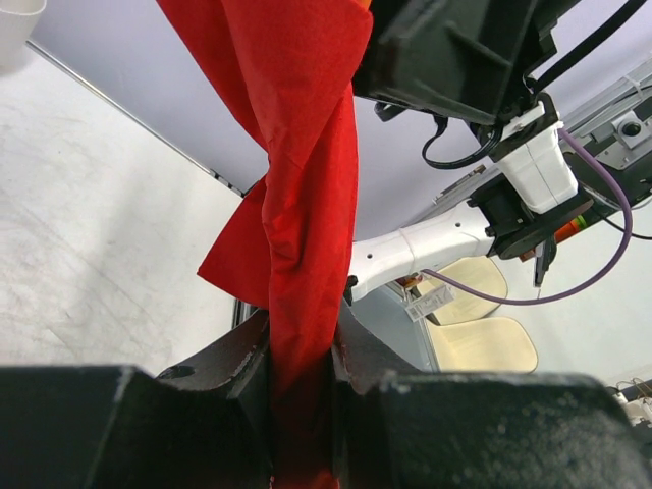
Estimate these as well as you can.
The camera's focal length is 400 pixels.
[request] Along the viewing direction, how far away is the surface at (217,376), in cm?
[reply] Its depth is about 7.1 cm.
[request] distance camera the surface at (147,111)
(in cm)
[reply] Close to 65.8 cm.
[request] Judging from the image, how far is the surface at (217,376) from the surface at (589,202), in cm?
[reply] Around 49.6 cm, point to point.
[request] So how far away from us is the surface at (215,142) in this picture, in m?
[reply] 0.704 m or so.
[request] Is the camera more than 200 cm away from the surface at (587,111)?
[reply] No
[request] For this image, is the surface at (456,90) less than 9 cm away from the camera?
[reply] No
